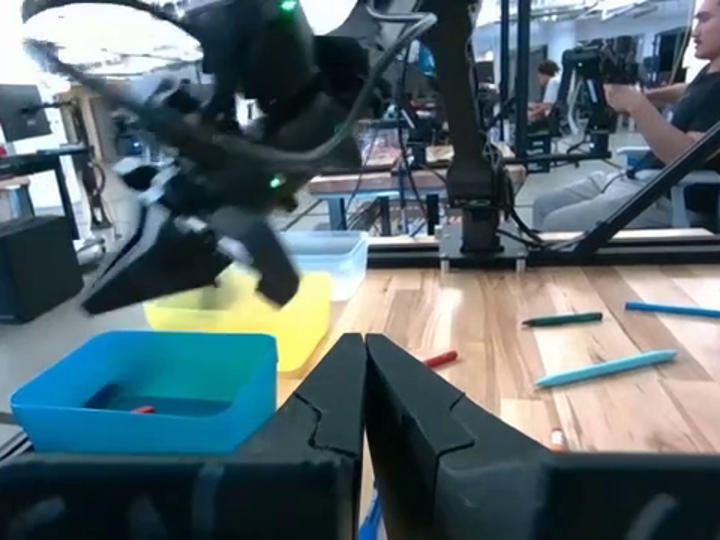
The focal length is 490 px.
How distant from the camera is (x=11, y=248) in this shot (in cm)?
281.0

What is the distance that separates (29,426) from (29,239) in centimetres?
321.1

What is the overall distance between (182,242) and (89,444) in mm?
174

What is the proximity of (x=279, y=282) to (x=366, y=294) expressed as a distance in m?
0.365

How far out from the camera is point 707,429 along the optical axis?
373mm

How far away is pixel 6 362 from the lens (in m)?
2.423

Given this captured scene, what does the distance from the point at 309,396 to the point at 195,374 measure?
0.407m

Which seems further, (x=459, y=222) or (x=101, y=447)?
(x=459, y=222)

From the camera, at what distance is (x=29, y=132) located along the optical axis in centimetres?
359.3

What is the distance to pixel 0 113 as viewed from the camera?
3373 mm

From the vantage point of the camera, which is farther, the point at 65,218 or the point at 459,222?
the point at 65,218

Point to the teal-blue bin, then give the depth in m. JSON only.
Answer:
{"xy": [150, 392], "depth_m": 0.457}

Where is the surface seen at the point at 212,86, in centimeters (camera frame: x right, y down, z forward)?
(-8.5, -10.5, 27.3)

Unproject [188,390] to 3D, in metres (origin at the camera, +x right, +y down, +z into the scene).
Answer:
(-0.164, 0.115, 0.450)

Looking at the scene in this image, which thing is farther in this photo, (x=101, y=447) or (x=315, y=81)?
(x=101, y=447)

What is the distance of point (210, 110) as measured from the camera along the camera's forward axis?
0.275 metres

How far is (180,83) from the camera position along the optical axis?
0.886 feet

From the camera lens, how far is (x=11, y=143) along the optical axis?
3.493 meters
